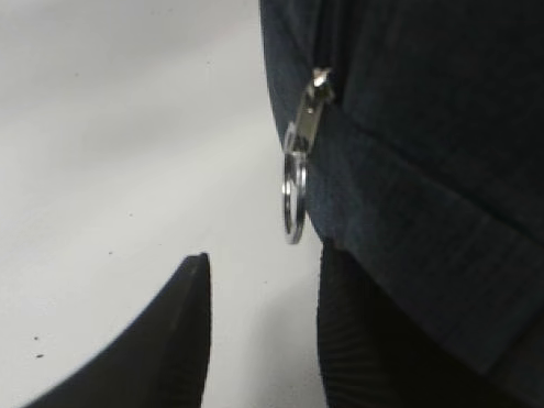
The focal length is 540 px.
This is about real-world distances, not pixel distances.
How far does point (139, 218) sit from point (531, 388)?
0.14 meters

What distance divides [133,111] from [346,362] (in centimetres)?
16.9

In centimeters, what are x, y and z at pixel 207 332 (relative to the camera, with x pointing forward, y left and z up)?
(11.4, 1.4, -2.7)

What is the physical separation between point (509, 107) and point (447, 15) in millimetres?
16

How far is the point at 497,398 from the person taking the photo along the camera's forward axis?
6.9 cm

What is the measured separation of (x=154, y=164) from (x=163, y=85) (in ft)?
0.14

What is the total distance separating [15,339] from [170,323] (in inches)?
4.87

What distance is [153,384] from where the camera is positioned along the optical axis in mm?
72

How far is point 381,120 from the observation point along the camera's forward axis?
9.5 cm

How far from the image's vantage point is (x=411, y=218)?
0.11 m

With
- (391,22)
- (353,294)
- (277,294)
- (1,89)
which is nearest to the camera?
(391,22)

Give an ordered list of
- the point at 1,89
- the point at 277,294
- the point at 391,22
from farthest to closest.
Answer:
the point at 1,89
the point at 277,294
the point at 391,22

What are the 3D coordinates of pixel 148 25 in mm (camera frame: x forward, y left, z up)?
(258, 60, 86)

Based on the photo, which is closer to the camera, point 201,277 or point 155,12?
point 201,277

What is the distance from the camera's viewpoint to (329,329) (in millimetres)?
108

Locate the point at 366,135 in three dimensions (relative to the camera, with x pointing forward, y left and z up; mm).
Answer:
(102, -18, 13)

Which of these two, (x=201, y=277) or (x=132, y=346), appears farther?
(x=201, y=277)

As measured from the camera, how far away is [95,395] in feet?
0.23

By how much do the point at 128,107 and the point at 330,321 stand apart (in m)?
0.16

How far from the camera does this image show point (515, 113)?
0.07 m

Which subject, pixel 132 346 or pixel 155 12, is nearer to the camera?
pixel 132 346

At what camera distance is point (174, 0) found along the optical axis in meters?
0.27

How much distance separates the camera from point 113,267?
196mm
